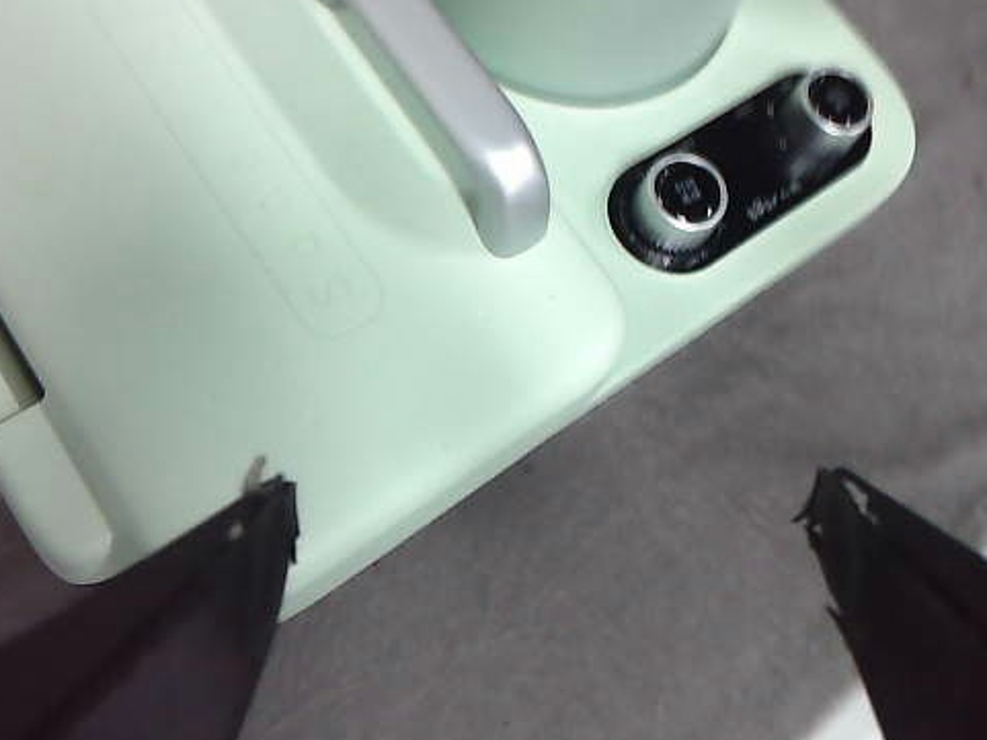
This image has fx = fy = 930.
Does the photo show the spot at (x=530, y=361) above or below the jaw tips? above
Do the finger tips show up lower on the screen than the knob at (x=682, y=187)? yes
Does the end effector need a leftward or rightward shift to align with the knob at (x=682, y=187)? right
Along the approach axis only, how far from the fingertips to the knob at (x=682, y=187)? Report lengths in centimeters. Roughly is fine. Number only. 23
